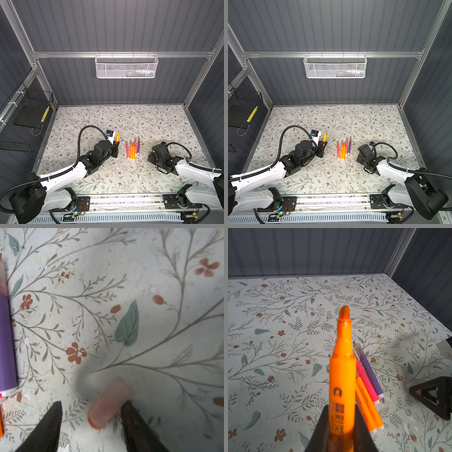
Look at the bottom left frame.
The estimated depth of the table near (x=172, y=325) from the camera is 9.4 centimetres.
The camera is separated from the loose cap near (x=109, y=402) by 9.8 centimetres.
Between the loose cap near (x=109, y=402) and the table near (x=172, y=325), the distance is 7.0 centimetres.
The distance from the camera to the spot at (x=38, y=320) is 11.5 centimetres.
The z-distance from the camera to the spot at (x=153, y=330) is 9.6 centimetres.
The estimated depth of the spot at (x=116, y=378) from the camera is 10.1 centimetres.
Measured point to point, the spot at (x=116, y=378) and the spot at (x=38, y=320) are 9.0 centimetres apart.
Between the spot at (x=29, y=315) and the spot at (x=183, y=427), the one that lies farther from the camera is the spot at (x=29, y=315).
